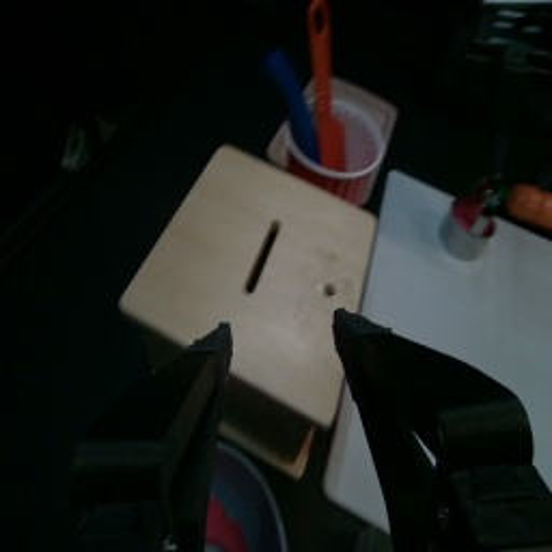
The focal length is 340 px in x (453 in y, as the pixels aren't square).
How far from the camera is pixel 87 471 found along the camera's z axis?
0.069 m

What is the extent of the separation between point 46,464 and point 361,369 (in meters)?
0.271

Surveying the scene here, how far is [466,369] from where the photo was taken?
8.7 cm

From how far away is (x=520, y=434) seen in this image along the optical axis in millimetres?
72

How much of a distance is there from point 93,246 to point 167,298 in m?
0.197

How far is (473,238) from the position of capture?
1.370ft

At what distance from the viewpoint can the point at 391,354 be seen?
3.93 inches

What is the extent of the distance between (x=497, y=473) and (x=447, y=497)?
0.011m

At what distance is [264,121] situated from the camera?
0.507 metres

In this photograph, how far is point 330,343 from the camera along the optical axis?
217 millimetres

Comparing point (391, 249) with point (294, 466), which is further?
point (391, 249)

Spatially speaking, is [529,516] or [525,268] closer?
[529,516]

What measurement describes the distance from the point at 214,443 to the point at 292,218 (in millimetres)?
177

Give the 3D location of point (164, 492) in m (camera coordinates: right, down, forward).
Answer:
(-0.024, 0.033, 0.070)

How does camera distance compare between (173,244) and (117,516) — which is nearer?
(117,516)

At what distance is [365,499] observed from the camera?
0.283 m

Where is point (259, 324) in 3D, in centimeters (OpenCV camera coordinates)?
(-1.2, 2.1, 21.8)
